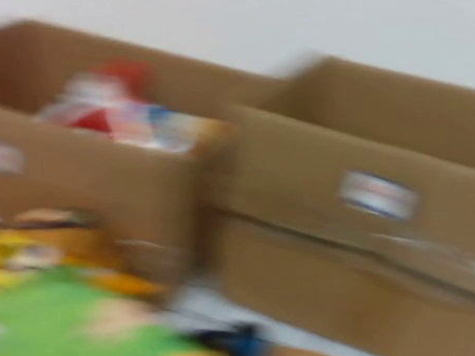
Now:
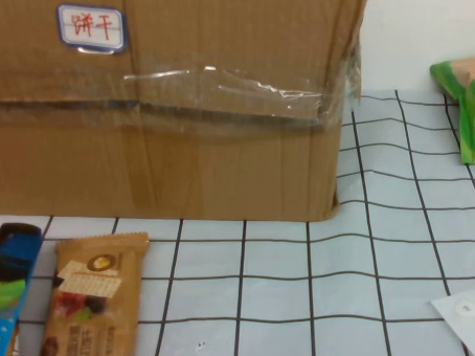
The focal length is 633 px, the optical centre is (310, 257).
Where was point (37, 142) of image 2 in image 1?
[289, 262]
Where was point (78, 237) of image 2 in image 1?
[291, 346]
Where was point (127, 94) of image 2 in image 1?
[376, 246]
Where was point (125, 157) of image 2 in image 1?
[353, 293]
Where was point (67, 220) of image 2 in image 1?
[285, 328]
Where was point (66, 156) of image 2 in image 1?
[307, 278]
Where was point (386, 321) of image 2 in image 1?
out of view
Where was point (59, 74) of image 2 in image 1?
[329, 218]
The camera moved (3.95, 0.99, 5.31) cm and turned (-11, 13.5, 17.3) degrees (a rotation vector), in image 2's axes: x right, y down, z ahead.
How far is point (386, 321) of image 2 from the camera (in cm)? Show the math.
Match in image 1: out of view, so can't triangulate
Depth by eye ≈ 43.2 cm
